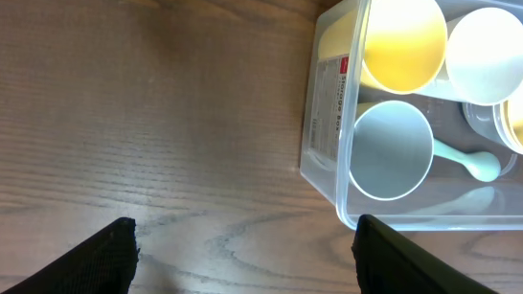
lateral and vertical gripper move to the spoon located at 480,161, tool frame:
27.3cm to the right, 11.8cm down
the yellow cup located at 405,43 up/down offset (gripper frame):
2.2cm up
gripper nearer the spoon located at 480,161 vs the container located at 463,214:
The container
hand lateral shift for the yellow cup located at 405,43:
13.3cm to the right
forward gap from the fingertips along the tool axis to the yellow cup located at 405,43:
18.6cm
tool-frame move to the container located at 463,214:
19.2cm to the right, 11.3cm down, 13.8cm forward
